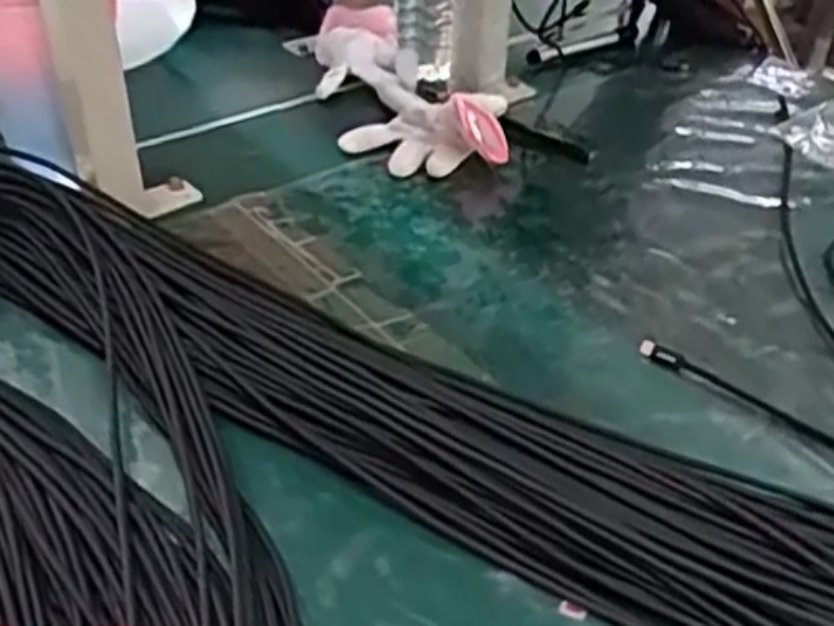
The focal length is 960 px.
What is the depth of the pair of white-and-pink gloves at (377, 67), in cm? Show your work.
Endpoints: (323, 19), (506, 164)
Real span ≈ 19.0 cm
Apparent span = √((506 − 323)² + (164 − 19)²) = 233 px
Distance from the camera = focal length × real span / apparent span = 960 × 19.0 / 233 = 78.3 cm
